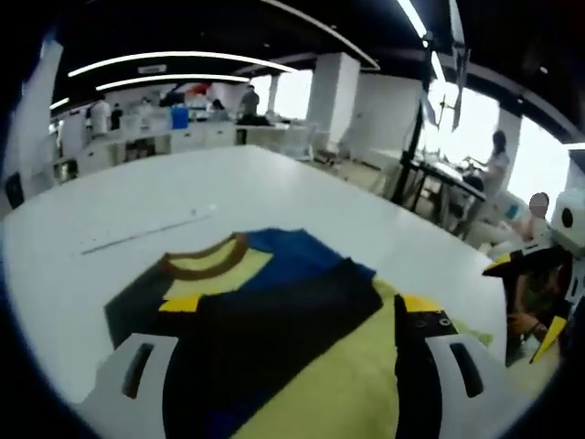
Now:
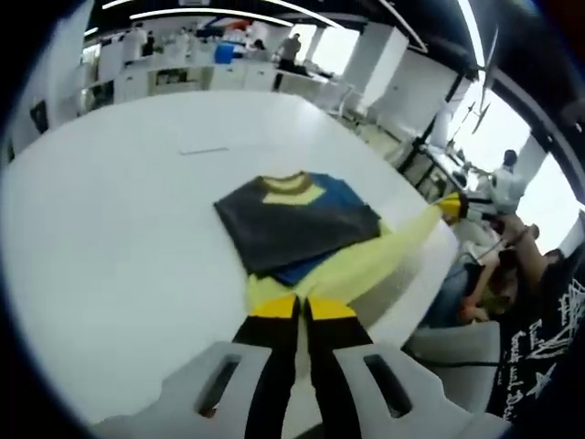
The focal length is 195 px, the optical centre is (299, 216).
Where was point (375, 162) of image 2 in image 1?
[362, 201]
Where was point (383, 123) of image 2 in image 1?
[357, 155]
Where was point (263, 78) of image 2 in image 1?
[223, 136]
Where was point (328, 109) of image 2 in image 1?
[297, 155]
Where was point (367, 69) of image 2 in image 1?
[328, 105]
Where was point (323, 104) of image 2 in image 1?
[289, 151]
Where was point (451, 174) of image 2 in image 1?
[461, 181]
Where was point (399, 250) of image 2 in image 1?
out of view
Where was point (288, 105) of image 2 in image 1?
[237, 157]
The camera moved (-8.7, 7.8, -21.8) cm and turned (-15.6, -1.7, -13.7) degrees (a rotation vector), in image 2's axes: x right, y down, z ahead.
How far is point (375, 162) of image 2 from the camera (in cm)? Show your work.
In image 1: (362, 201)
Lens distortion: small
Corrected for the turn = (362, 201) rotated by (15.6, 1.7, 13.7) degrees = (380, 163)
Disparity in x = 380 - 375 = 5 px, too small to triangulate
Depth ≈ 69.8 cm
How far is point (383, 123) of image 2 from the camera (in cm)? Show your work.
In image 1: (357, 155)
Lens distortion: too large to triangulate
Depth ≈ 404.1 cm
